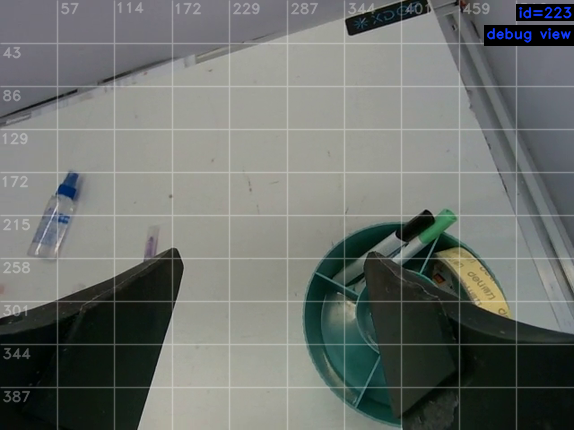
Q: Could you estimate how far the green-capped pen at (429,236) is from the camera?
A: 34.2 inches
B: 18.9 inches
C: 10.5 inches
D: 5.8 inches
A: C
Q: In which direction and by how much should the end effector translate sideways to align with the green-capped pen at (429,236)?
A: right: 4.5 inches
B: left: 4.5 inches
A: A
